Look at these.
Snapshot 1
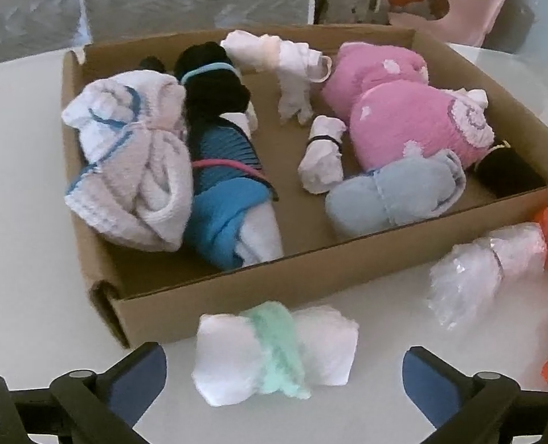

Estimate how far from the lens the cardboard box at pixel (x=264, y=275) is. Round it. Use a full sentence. From the viewpoint of this photo, the cardboard box at pixel (x=264, y=275) is 17 cm away.
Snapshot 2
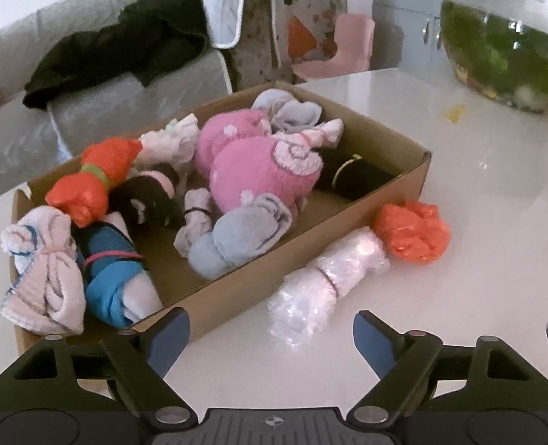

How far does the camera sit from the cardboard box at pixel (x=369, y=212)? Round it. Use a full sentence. The cardboard box at pixel (x=369, y=212) sits 23 cm from the camera.
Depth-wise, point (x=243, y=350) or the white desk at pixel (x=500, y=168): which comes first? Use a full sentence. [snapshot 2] Of point (x=243, y=350) and the white desk at pixel (x=500, y=168), the shallower in depth is point (x=243, y=350).
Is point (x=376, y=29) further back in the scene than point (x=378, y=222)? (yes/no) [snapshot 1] Yes.
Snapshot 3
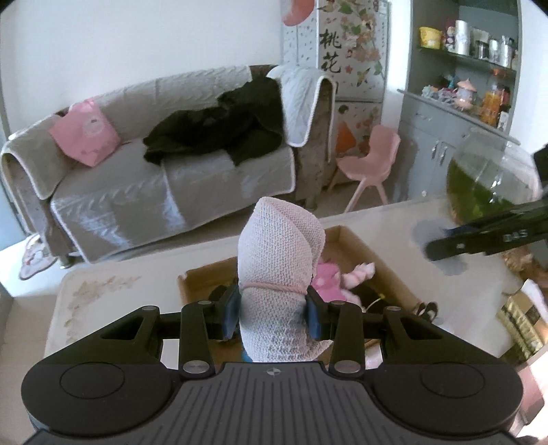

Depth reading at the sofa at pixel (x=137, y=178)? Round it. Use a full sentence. In this image, the depth of the sofa at pixel (x=137, y=178) is roughly 98 cm.
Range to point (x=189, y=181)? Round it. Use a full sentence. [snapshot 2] The distance between the lens and point (x=189, y=181) is 30 cm.
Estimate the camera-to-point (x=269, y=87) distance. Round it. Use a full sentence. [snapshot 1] Point (x=269, y=87) lies at roughly 33 cm from the camera.
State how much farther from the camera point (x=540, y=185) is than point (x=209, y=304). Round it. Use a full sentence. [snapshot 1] Seen from the camera, point (x=540, y=185) lies further off than point (x=209, y=304) by about 9 cm.
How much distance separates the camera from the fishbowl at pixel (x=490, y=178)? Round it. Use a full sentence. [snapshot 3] The distance between the lens and the fishbowl at pixel (x=490, y=178) is 44 cm.
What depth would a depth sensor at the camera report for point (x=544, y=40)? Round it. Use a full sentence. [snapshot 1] Point (x=544, y=40) sits 105 cm from the camera.
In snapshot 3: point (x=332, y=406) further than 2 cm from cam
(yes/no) Yes.
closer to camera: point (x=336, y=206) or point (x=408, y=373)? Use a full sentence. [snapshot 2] Of point (x=336, y=206) and point (x=408, y=373), the one in front from the camera's view is point (x=408, y=373).
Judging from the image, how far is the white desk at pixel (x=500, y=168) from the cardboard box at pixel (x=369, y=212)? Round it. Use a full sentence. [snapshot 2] The white desk at pixel (x=500, y=168) and the cardboard box at pixel (x=369, y=212) sit about 22 cm from each other.
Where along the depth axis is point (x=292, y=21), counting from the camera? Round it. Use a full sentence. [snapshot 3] Point (x=292, y=21) lies at roughly 116 cm from the camera.
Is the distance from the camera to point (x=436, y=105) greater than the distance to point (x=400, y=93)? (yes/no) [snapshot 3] No.
